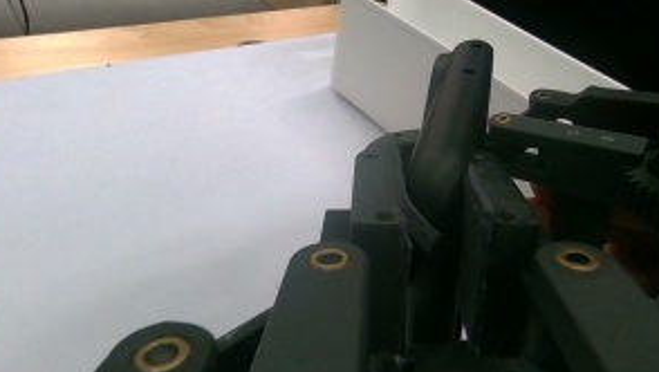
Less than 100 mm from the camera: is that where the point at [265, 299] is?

no

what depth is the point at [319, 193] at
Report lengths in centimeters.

32.6 cm

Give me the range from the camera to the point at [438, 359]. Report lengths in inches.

3.7 in

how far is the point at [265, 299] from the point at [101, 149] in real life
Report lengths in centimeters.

15.4 cm

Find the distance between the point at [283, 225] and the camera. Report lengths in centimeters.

30.1 cm

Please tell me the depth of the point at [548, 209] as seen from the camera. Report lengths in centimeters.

15.4 cm

